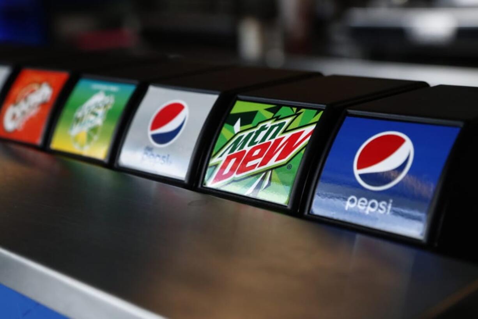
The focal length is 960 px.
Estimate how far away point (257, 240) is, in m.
0.46
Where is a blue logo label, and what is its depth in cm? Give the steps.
Position in the image: (384, 173)
Endpoints: (312, 208), (457, 135)
Apparent size = √((457 − 312)² + (208 − 135)²) = 162 px
True size ≈ 8.2 cm
Depth = focal length × true size ÷ apparent size = 960 × 8.2 ÷ 162 = 48.6 cm
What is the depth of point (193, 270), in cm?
43.1
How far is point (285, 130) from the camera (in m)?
0.54
